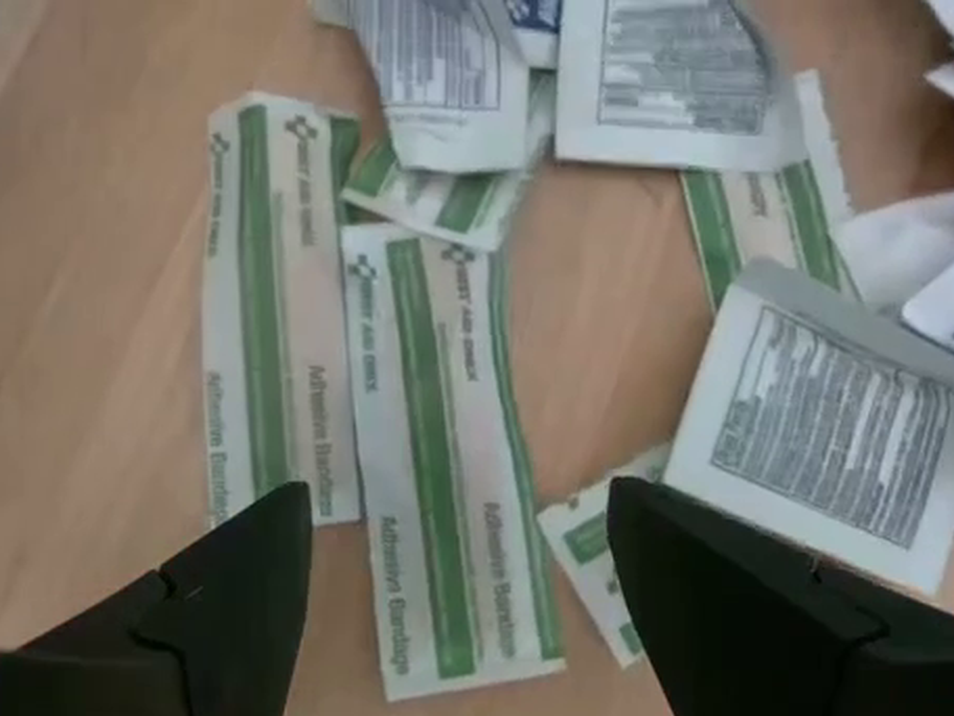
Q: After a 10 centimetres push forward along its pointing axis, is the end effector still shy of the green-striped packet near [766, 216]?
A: no
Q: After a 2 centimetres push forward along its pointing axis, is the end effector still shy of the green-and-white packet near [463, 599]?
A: no
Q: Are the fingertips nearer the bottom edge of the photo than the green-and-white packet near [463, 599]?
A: no
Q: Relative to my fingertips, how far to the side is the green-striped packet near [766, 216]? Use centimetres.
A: right 6.8 centimetres
